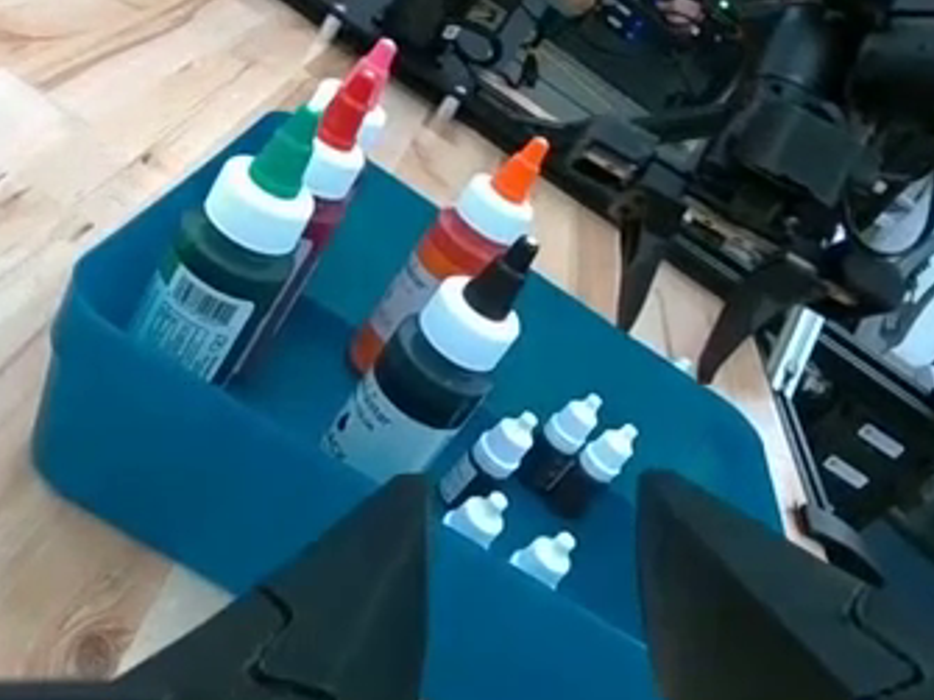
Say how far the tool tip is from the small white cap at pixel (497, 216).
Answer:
About 25 cm
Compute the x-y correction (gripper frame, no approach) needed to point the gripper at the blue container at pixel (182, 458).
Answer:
9 cm left; 6 cm down
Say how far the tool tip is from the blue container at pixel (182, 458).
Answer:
About 16 cm
